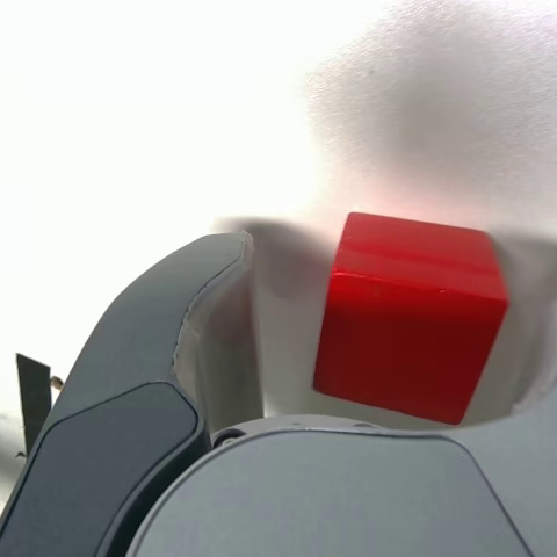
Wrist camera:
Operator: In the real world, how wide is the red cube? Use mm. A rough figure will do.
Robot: 39 mm
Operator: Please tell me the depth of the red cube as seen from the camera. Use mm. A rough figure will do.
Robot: 106 mm
